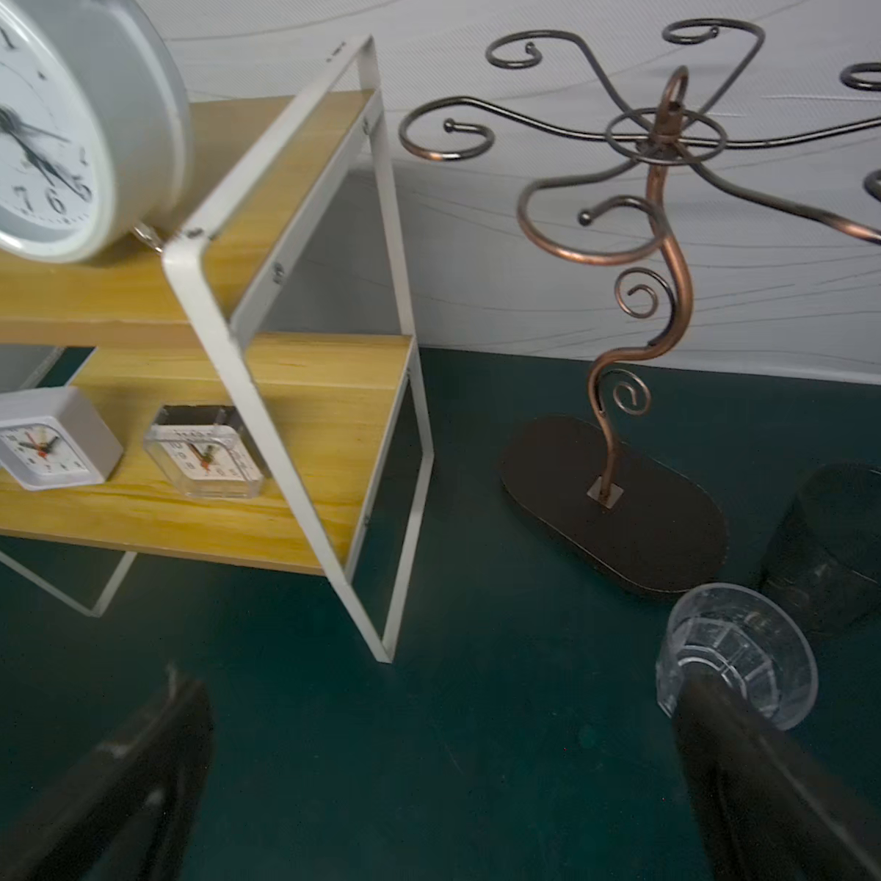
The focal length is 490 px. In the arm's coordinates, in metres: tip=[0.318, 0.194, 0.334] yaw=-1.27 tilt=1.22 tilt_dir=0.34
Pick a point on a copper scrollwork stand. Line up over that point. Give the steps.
Copper scrollwork stand: pixel (659, 227)
Where the gripper would land: (488, 865)
Error right in the image ≈ 0.115 m
Error up in the image ≈ 0.229 m
Image right, in the arm's axes = (cos(yaw), sin(yaw)) = (cos(-1.27), sin(-1.27)) = (0.296, -0.955)
Image up, in the arm's axes = (-sin(yaw), cos(yaw)) = (0.955, 0.296)
Move = error right · image right + error up · image up = 0.115 · (0.296, -0.955) + 0.229 · (0.955, 0.296) = (0.253, -0.042) m
Target = tip + move = (0.318, 0.194) + (0.253, -0.042) = (0.571, 0.152) m
Length of the move = √(0.253² + (-0.042)²) = 0.256 m
Lined up before the move (within 0.02 m)? 0.256 ≥ 0.02, so no
